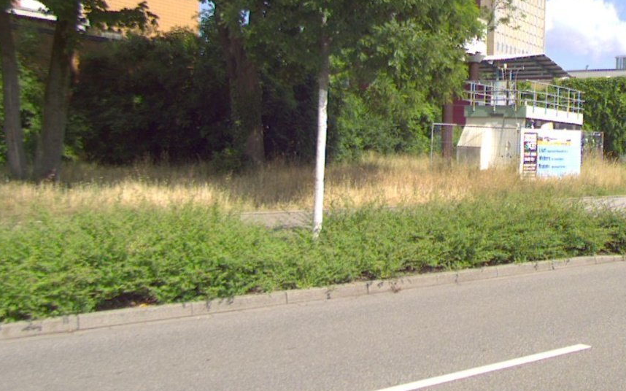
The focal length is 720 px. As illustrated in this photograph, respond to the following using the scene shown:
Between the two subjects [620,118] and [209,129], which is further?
[620,118]

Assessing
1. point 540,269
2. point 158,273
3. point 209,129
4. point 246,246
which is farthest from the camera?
point 209,129

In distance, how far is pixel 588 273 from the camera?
360 inches

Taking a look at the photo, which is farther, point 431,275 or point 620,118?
point 620,118

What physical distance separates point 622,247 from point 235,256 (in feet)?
21.3

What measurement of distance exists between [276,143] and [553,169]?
416 inches

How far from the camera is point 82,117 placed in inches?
1070

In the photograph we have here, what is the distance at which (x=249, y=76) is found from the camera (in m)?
20.9

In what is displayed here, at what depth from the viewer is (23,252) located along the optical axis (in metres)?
7.44

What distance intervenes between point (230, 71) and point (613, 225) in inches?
524

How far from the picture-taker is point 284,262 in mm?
8079

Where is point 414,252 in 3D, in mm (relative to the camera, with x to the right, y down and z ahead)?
(1237, 664, 8802)

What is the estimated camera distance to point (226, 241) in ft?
26.0

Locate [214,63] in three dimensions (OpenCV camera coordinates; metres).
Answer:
(-3.27, -4.36, 25.53)

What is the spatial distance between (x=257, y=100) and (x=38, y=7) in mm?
10575

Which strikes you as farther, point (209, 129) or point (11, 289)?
point (209, 129)

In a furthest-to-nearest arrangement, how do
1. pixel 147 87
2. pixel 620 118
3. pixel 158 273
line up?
pixel 620 118 > pixel 147 87 > pixel 158 273

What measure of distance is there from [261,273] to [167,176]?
39.4 feet

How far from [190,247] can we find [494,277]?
381 centimetres

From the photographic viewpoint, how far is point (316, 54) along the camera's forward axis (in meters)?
8.91

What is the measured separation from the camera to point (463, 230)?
367 inches

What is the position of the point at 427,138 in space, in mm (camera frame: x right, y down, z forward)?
(8248, -3980, 51643)

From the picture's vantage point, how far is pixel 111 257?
7.40 metres
